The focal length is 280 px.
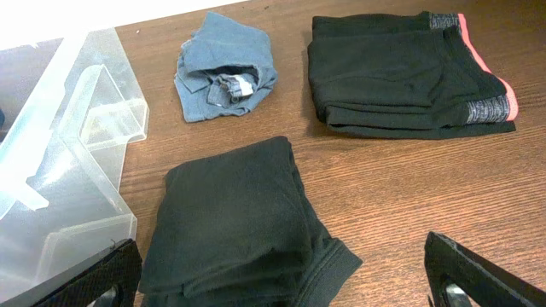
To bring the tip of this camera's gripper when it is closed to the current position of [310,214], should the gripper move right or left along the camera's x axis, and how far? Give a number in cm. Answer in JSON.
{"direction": "right", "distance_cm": 2.9}

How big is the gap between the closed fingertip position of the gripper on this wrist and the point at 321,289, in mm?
109

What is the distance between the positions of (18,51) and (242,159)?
21.47 inches

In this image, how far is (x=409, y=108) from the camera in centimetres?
26.8

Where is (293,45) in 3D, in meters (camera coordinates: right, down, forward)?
(0.035, -0.160, 0.414)

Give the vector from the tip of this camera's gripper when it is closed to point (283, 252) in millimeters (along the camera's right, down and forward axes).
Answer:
(9, 31, 87)

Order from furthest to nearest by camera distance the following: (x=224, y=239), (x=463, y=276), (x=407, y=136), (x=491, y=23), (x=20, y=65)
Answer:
1. (x=20, y=65)
2. (x=491, y=23)
3. (x=407, y=136)
4. (x=224, y=239)
5. (x=463, y=276)

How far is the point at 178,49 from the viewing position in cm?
44.3

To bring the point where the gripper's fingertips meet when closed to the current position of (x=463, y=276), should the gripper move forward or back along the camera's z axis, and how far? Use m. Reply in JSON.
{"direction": "back", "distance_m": 0.021}

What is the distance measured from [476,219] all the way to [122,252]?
24.7 centimetres

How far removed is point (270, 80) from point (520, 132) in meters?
0.257

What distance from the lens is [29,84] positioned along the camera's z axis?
1.395 ft

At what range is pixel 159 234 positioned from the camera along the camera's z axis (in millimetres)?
203

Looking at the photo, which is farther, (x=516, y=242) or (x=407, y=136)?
(x=407, y=136)

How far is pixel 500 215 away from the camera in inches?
8.49

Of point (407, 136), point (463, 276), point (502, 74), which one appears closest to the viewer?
point (463, 276)

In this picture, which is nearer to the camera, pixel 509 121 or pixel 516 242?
pixel 516 242

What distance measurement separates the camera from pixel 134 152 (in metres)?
0.305

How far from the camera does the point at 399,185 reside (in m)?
0.243

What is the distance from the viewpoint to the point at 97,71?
22.7cm

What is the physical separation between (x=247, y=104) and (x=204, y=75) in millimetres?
64

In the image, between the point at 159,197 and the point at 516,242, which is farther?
the point at 159,197

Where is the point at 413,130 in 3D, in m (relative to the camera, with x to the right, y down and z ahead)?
(0.140, -0.021, 0.270)

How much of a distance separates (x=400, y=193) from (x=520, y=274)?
0.091m

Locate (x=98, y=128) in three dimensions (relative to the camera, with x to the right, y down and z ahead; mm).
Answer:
(-151, -21, 242)

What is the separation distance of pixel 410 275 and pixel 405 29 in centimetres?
30.1

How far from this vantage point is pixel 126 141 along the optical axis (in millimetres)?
311
